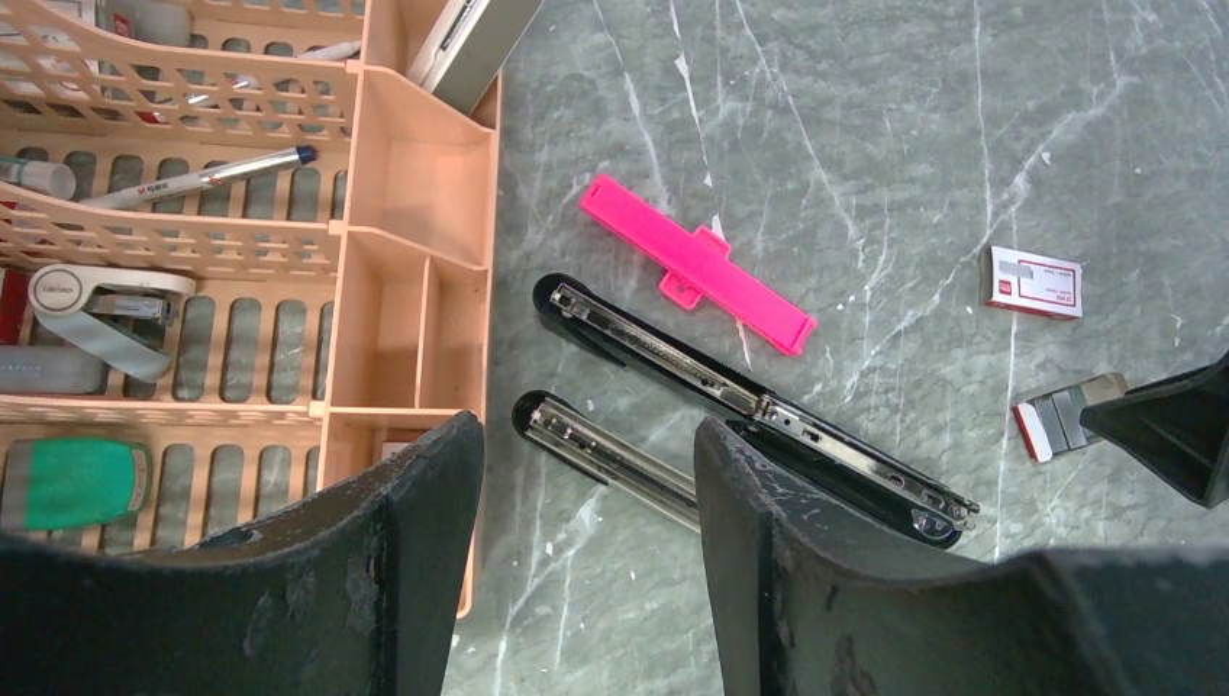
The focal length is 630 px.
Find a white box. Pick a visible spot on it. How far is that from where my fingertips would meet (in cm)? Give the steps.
Where the fingertips would meet: pixel (587, 425), depth ≈ 14.9 cm
White box: pixel (1031, 283), depth ≈ 41.3 cm
Forward = object depth − fingertip depth = 41.3 − 14.9 = 26.4 cm
Right of the fingertips ≈ 28.5 cm
Down from the fingertips ≈ -6.3 cm
Distance = √(forward² + right² + down²) = √(26.4² + 28.5² + (-6.3)²) = 39.4 cm
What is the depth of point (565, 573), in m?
0.344
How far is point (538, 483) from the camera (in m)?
0.351
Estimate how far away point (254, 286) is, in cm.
34.3
